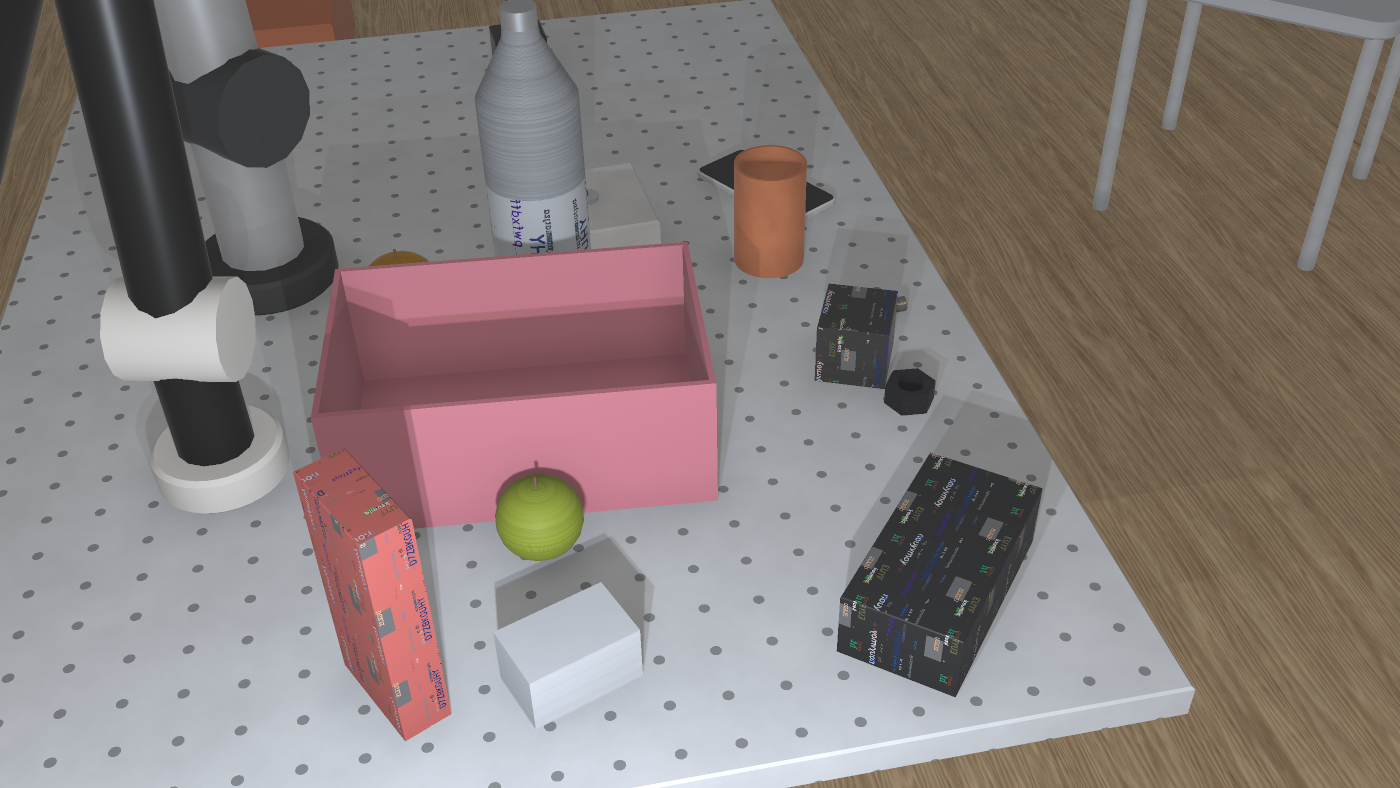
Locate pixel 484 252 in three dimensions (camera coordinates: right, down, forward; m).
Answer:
(-0.220, -0.144, 1.403)

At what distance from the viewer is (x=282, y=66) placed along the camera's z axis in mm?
1220

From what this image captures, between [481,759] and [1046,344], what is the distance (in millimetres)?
1569

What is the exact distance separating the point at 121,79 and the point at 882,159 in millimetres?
2008

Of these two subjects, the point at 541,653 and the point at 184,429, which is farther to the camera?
the point at 184,429

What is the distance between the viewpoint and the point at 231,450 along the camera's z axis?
1.100 meters

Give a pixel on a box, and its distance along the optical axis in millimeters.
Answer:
[855,336], 1188 millimeters

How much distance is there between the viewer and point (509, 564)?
1.056 meters

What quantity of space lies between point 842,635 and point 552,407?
0.271 meters

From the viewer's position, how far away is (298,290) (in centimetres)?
131.9

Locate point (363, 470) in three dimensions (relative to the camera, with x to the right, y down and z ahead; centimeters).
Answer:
(-21.1, 4.8, 86.4)

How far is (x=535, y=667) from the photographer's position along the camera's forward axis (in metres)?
0.915

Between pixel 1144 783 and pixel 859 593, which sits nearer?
pixel 859 593

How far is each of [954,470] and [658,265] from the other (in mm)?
322

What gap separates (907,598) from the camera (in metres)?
0.945

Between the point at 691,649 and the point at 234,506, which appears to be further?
the point at 234,506

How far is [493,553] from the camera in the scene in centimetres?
106.6

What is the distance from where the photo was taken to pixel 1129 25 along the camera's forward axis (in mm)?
2373
